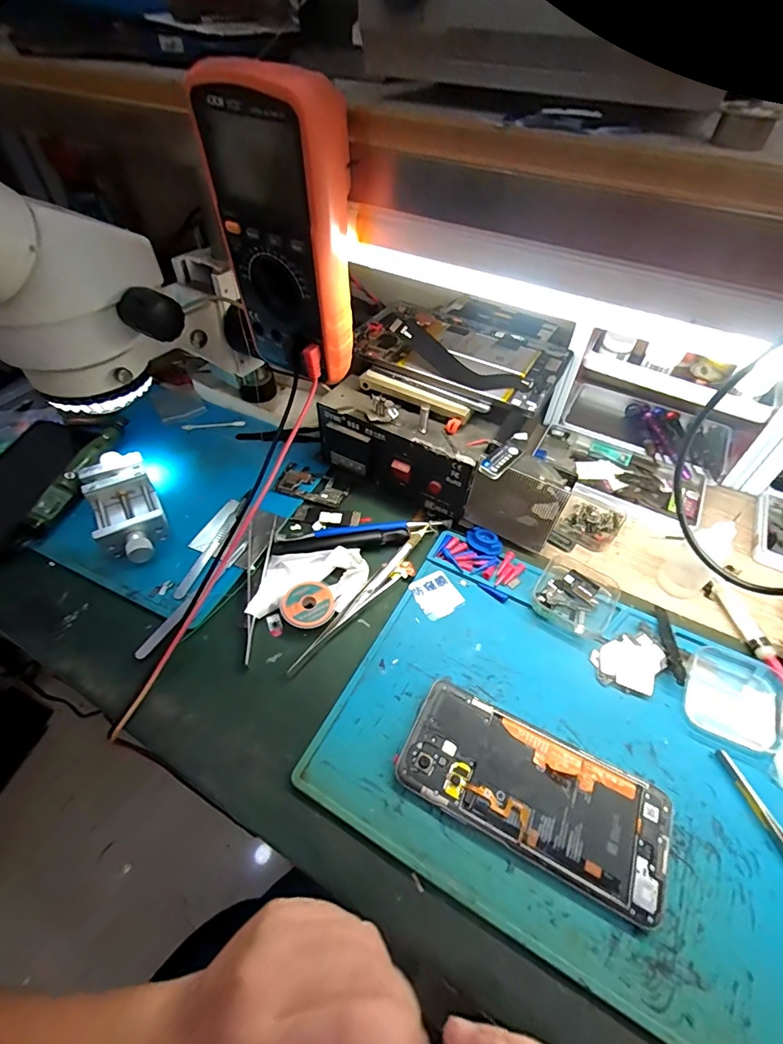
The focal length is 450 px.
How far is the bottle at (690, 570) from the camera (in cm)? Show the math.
Edge pixels: (733, 521), (668, 594)
Physical size across the view ≈ 8.3 cm
Size in the image = √((733 - 668)² + (594 - 521)²) = 98 px
Distance = focal length × physical size / size in the image = 450 × 8.3 / 98 = 38.1 cm
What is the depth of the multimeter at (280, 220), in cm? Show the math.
Edge pixels: (256, 61), (331, 386)
Physical size across the view ≈ 22.8 cm
Size in the image = √((331 - 256)² + (386 - 61)²) = 334 px
Distance = focal length × physical size / size in the image = 450 × 22.8 / 334 = 30.7 cm
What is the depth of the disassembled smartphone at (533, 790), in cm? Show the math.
Edge pixels: (415, 719), (667, 869)
Physical size across the view ≈ 19.2 cm
Size in the image = √((667 - 415)² + (869 - 719)²) = 293 px
Distance = focal length × physical size / size in the image = 450 × 19.2 / 293 = 29.5 cm
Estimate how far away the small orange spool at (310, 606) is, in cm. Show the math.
Edge pixels: (279, 606), (335, 606)
Physical size across the view ≈ 4.7 cm
Size in the image = 335 - 279 = 56 px
Distance = focal length × physical size / size in the image = 450 × 4.7 / 56 = 37.8 cm
